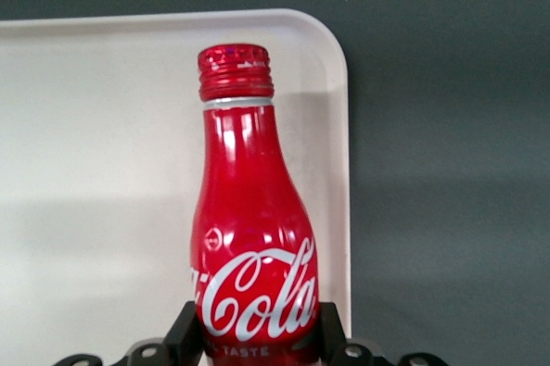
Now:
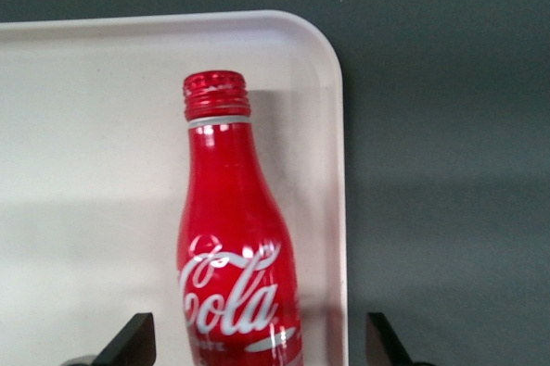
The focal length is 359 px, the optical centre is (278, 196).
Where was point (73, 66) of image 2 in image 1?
[101, 58]
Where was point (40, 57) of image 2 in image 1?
[71, 50]
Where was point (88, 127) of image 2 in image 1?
[115, 114]
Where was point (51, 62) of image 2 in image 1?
[81, 55]
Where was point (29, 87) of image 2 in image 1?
[61, 78]
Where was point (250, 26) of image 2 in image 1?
[264, 22]
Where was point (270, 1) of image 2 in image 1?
[281, 0]
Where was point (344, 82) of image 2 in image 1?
[348, 74]
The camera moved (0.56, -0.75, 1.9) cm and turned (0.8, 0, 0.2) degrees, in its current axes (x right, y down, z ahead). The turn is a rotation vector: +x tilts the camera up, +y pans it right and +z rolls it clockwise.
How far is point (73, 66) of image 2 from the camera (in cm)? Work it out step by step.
Same point in image 1: (101, 58)
Lens distortion: small
Corrected for the turn = (101, 58) rotated by (-0.8, 0, -0.2) degrees = (101, 64)
Disparity in x = 101 - 73 = 28 px
Pixels from centre = 101 - 278 = -177 px
Depth = (focal length * move right - pixels from centre * move ahead) / disparity = (359 * 0.56 - (-177) * 1.9) / 28 = (201.04 - (-336.3)) / 28 = 537.34 / 28 = 19.2 cm
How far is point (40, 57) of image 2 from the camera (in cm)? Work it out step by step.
Same point in image 1: (71, 50)
Lens distortion: small
Corrected for the turn = (71, 50) rotated by (-0.8, 0, -0.2) degrees = (72, 57)
Disparity in x = 72 - 40 = 32 px
Pixels from centre = 72 - 278 = -206 px
Depth = (focal length * move right - pixels from centre * move ahead) / disparity = (359 * 0.56 - (-206) * 1.9) / 32 = (201.04 - (-391.4)) / 32 = 592.44 / 32 = 18.5 cm
